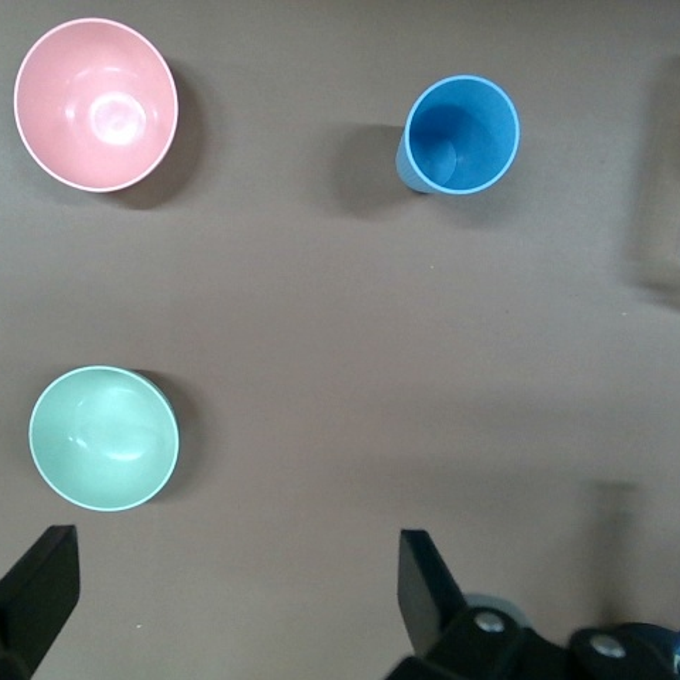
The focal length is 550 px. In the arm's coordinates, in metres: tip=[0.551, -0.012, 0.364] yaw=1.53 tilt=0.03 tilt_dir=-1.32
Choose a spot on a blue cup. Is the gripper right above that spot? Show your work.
Blue cup: at (461, 138)
Spot straight below the gripper: (274, 357)
Error right in the picture ~ 0.164 m
Error up in the picture ~ 0.194 m
Picture right, in the arm's axes = (cos(yaw), sin(yaw)) = (cos(1.53), sin(1.53)) = (0.041, 0.999)
Picture up, in the arm's axes = (-sin(yaw), cos(yaw)) = (-0.999, 0.041)
Move = error right * picture right + error up * picture up = 0.164 * (0.041, 0.999) + 0.194 * (-0.999, 0.041) = (-0.187, 0.172) m
Target = tip + move = (0.551, -0.012) + (-0.187, 0.172) = (0.364, 0.160) m
Distance to move = sqrt((-0.187)**2 + 0.172**2) = 0.254 m
Lined up (within 0.02 m)? 0.254 >= 0.02, so no
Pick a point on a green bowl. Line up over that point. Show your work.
Green bowl: at (104, 428)
Spot straight below the gripper: (274, 357)
Error right in the picture ~ -0.167 m
Error up in the picture ~ -0.069 m
Picture right, in the arm's axes = (cos(yaw), sin(yaw)) = (cos(1.53), sin(1.53)) = (0.041, 0.999)
Picture up, in the arm's axes = (-sin(yaw), cos(yaw)) = (-0.999, 0.041)
Move = error right * picture right + error up * picture up = -0.167 * (0.041, 0.999) + (-0.069) * (-0.999, 0.041) = (0.062, -0.170) m
Target = tip + move = (0.551, -0.012) + (0.062, -0.170) = (0.613, -0.182) m
Distance to move = sqrt(0.062**2 + (-0.170)**2) = 0.181 m
Lined up before moving (within 0.02 m)? 0.181 >= 0.02, so no
